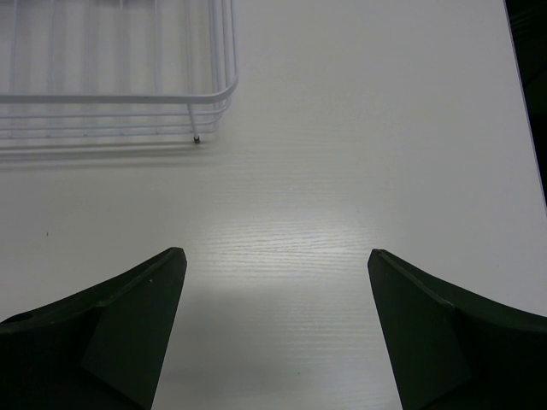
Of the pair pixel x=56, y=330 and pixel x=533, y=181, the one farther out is pixel x=533, y=181.
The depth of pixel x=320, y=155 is 33.8 centimeters.
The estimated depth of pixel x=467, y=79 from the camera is 38.9 centimeters.
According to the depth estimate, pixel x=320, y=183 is 33.2 centimeters from the camera.
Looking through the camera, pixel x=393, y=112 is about 36.2 centimeters away.
